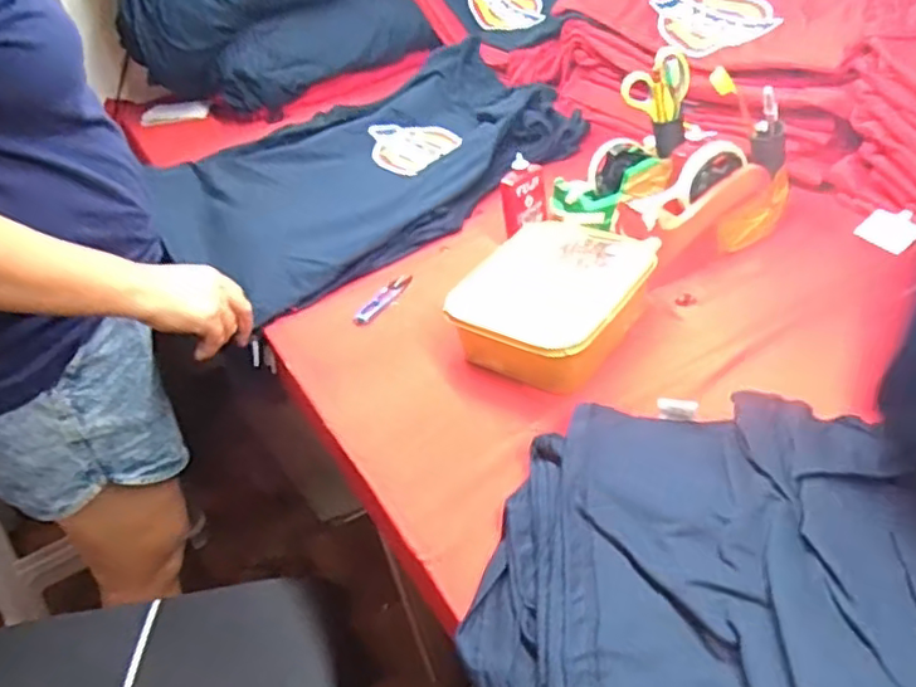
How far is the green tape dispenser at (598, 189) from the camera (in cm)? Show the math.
Edges: (631, 139), (570, 220)
Real span ≈ 13.0 cm
Apparent span = √((631 - 570)² + (220 - 139)²) = 101 px
Focal length ≈ 750 px
Distance = focal length × real span / apparent span = 750 × 13.0 / 101 = 96.5 cm
